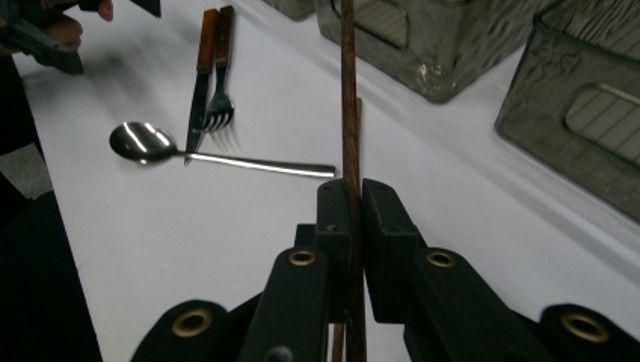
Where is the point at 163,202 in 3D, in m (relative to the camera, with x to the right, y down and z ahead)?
(-0.113, 0.016, 0.237)

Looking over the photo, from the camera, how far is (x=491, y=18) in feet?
0.664

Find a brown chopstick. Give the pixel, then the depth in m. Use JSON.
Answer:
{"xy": [347, 91], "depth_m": 0.121}

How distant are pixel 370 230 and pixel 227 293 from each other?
13.7cm

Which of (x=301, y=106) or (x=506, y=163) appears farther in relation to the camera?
(x=301, y=106)

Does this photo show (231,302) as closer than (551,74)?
No

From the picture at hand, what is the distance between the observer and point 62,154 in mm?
289

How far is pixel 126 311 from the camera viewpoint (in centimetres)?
19.6

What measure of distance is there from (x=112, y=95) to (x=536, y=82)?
356mm

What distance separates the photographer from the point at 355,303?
82 mm

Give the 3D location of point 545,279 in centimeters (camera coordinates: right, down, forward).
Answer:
(11.3, 5.0, 16.3)

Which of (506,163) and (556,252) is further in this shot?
(506,163)

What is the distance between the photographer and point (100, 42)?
389mm

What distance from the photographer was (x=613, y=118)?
15.1 cm

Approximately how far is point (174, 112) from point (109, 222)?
0.110 meters

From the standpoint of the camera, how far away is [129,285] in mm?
205

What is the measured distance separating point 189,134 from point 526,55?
23.7cm

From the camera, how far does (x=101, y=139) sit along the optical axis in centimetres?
29.0
